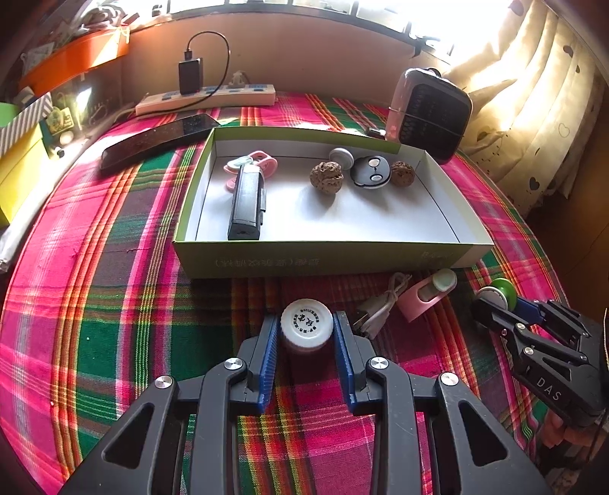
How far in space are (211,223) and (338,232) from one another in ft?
0.312

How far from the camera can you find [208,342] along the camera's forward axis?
0.116 metres

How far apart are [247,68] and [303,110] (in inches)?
8.27

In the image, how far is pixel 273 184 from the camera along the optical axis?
19.9 cm

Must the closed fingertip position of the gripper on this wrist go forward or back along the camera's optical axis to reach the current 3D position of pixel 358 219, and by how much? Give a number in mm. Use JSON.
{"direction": "forward", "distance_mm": 59}

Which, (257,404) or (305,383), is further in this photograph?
(305,383)

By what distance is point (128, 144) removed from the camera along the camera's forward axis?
0.205m

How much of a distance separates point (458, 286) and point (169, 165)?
299mm

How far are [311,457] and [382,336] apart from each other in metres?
0.083

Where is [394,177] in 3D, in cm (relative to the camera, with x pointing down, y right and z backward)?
(-8.5, 9.3, -22.1)

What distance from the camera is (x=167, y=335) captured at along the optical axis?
113 mm

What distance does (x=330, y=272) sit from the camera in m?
0.147

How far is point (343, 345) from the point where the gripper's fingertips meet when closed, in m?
0.043

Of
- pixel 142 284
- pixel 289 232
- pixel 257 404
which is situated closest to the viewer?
pixel 257 404

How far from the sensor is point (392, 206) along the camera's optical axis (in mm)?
209

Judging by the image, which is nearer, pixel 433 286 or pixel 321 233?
pixel 433 286

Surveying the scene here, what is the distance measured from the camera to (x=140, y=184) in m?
0.180

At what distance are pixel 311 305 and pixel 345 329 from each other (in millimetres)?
24

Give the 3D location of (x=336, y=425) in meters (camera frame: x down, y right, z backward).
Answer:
(0.087, 0.017, -0.100)

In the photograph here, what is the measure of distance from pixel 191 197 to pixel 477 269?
253 millimetres

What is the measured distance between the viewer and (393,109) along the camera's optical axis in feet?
0.831

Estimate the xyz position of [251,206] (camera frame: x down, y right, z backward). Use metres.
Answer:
(-0.032, -0.033, -0.140)

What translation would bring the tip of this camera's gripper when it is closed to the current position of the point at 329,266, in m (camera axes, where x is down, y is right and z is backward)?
(-0.030, 0.016, -0.010)

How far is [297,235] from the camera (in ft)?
0.552

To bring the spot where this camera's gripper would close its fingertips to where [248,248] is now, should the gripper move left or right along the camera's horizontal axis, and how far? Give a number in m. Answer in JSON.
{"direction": "left", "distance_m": 0.028}

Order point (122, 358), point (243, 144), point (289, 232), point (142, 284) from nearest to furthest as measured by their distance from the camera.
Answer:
point (122, 358) < point (142, 284) < point (289, 232) < point (243, 144)
